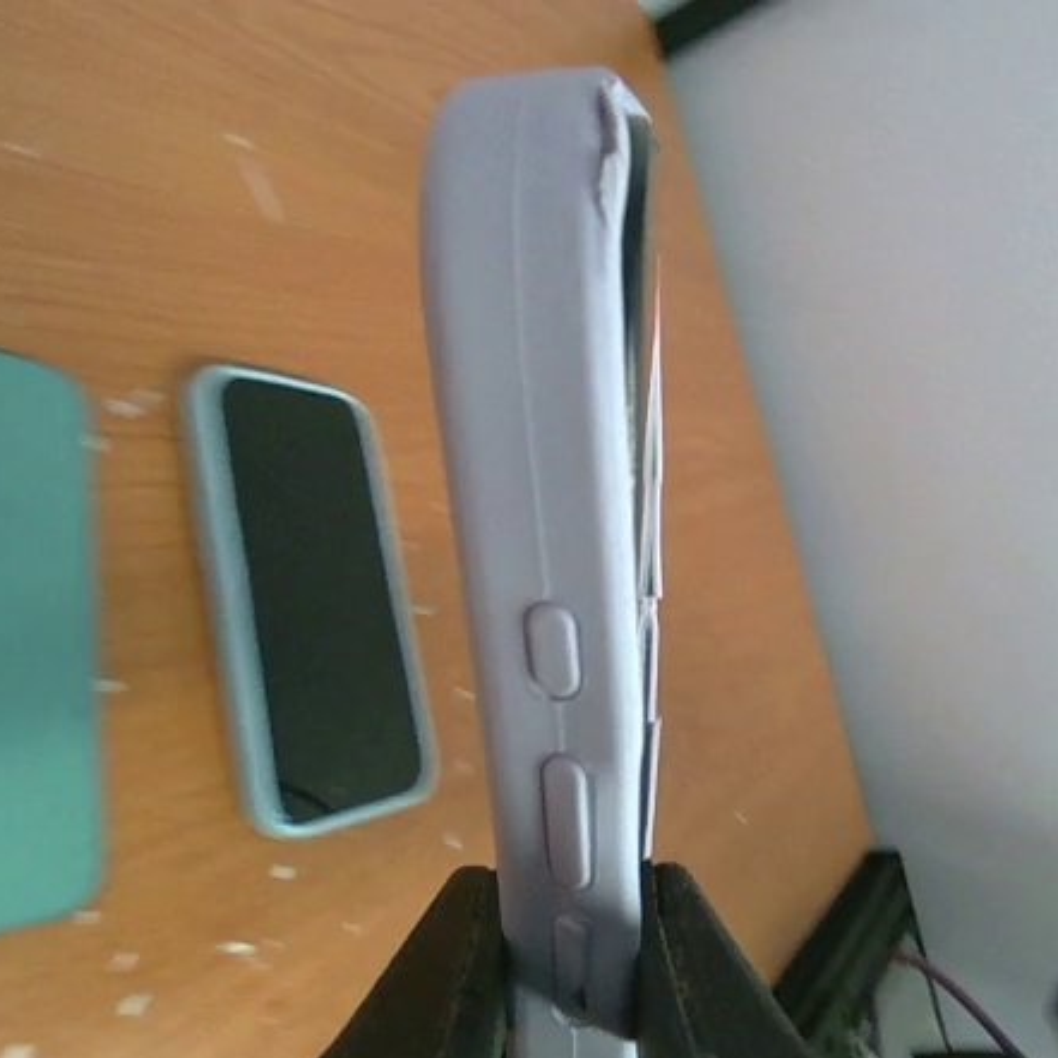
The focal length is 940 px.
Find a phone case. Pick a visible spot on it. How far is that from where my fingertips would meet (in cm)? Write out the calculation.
Where the fingertips would meet: at (567, 922), depth ~ 9.5 cm
Phone case: at (221, 552), depth ~ 28.5 cm
Ahead = object depth - fingertip depth = 28.5 - 9.5 = 19.0 cm
Right of the fingertips ~ -10.2 cm
Down from the fingertips ~ -4.3 cm
Total distance = sqrt(ahead**2 + right**2 + down**2) = sqrt(19.0**2 + (-10.2)**2 + (-4.3)**2) = 22.0 cm
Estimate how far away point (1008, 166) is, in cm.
68.8
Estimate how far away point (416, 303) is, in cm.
41.5
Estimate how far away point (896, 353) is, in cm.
74.2
